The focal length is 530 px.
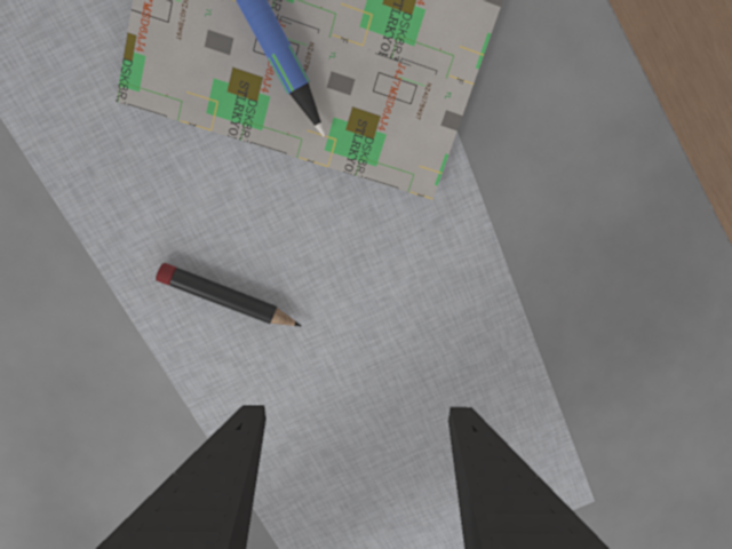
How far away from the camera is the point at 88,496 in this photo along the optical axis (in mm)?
375

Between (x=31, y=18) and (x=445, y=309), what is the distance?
0.949 feet

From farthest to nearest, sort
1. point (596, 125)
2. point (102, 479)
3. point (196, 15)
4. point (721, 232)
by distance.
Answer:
point (102, 479) → point (721, 232) → point (596, 125) → point (196, 15)

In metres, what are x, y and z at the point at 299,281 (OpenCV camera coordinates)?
(-0.043, 0.005, 0.336)

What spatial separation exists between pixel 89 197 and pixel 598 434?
1.248 ft

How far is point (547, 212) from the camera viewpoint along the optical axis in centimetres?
33.3

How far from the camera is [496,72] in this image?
0.306m

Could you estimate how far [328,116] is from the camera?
11.64 inches

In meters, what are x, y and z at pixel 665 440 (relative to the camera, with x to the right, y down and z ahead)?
(0.224, 0.124, 0.393)

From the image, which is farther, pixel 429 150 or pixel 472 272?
pixel 472 272

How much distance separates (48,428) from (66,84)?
0.225 m

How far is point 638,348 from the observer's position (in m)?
0.368

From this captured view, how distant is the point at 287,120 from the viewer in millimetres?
295

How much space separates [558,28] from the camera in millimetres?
300

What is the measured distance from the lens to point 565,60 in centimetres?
30.6

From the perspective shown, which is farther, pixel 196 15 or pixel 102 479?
pixel 102 479

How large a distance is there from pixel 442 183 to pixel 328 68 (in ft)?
0.311
